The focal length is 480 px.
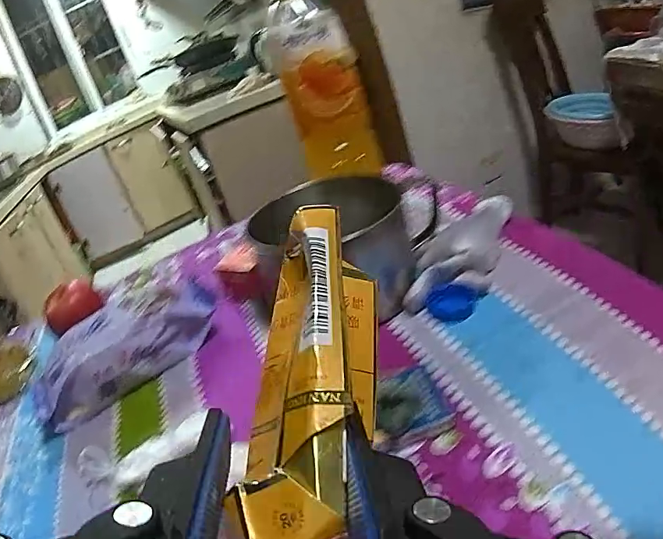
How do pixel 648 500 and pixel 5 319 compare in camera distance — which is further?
pixel 5 319

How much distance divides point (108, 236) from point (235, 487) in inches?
121.80

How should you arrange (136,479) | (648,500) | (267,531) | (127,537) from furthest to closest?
(136,479), (648,500), (267,531), (127,537)

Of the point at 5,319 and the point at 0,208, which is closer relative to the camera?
the point at 5,319

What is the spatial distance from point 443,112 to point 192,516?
158.9cm

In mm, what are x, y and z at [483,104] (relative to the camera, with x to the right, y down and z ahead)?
(539, -583, 1557)

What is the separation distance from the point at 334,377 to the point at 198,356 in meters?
0.342

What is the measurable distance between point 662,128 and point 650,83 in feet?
0.354

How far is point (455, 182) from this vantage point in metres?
1.626

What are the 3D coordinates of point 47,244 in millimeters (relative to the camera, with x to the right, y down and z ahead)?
(-1350, -143, 2006)

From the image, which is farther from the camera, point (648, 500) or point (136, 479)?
point (136, 479)

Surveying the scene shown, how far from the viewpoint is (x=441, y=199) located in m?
0.570

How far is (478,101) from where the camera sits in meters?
1.546

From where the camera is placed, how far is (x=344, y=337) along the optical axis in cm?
11.6

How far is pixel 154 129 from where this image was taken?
224.9 cm

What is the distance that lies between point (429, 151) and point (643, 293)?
1.271 meters

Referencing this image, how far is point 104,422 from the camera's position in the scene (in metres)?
0.373

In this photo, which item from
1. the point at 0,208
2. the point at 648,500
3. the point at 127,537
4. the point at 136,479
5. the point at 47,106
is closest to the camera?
the point at 127,537

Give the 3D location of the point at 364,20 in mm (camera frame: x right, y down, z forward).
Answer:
(113, -746, 1297)

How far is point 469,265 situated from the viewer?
39.6 cm

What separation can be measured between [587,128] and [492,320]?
4.052ft

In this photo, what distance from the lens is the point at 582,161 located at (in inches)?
54.74

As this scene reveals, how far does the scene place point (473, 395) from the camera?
0.304 m
